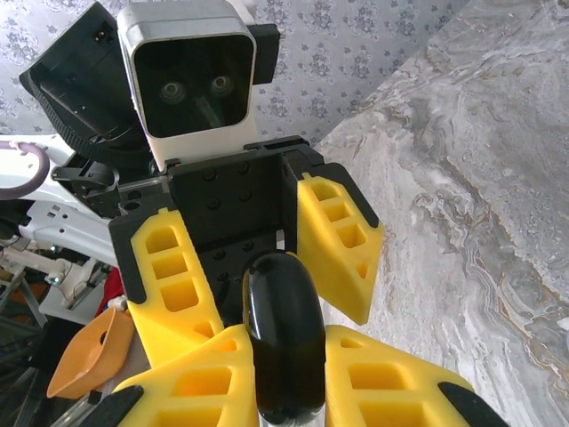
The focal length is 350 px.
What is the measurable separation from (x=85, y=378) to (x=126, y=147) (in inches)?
28.39

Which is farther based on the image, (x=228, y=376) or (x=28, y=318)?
(x=28, y=318)

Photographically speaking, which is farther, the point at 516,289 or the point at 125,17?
the point at 516,289

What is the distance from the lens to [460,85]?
51.7cm

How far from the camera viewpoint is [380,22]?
664mm

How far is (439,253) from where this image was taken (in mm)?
392

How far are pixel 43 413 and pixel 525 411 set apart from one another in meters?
3.61

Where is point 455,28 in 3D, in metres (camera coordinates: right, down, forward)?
(0.298, -0.325, 0.605)

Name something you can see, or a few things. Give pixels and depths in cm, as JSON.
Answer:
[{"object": "charging case", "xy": [283, 339], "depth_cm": 7.7}]

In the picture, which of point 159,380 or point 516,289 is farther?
point 516,289

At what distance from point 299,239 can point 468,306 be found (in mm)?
267

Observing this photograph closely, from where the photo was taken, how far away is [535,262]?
319 millimetres

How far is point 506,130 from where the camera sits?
418mm

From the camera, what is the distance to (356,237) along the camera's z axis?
134mm

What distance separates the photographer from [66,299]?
1.30 meters

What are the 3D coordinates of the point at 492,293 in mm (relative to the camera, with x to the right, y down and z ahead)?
(198, 77, 330)

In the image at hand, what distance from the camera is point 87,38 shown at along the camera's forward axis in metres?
0.18

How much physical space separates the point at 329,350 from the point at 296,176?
0.283 feet
